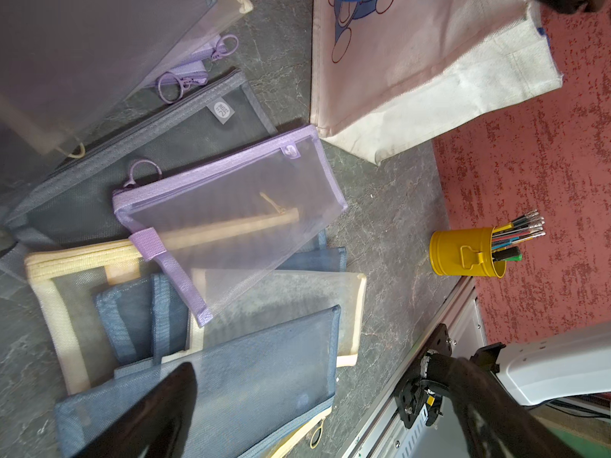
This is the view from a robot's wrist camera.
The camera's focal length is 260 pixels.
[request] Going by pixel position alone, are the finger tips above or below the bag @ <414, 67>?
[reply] The finger tips appear below the bag @ <414, 67> in the shot.
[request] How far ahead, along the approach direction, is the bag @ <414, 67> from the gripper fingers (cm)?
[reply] Close to 23 cm.
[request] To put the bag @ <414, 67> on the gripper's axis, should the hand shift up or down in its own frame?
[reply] Move up.
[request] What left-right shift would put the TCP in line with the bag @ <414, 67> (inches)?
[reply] About 3 in to the right.
